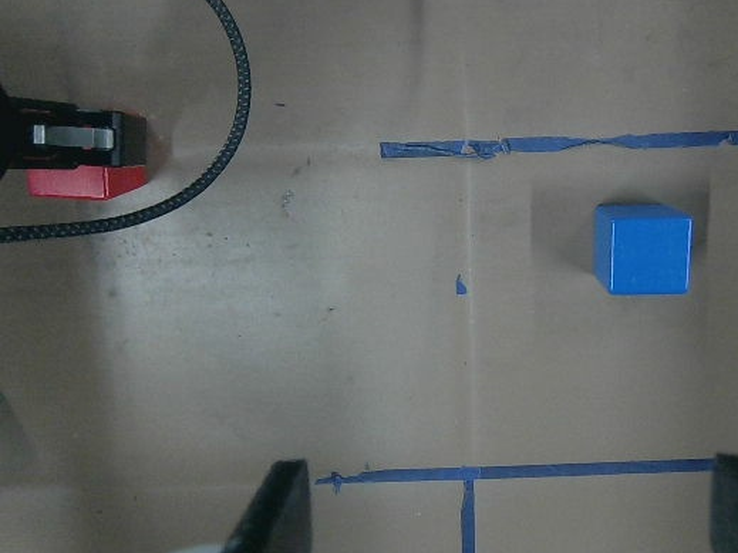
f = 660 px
<question>To touch the red block at pixel column 100, row 184 and then the blue block at pixel column 643, row 240, should the gripper travel to the left or right?</question>
<answer>right</answer>
<question>Measuring each object's horizontal distance from the right edge of the image, which is farther, the blue block at pixel column 643, row 240 or the red block at pixel column 100, row 184?</question>
<answer>the red block</answer>
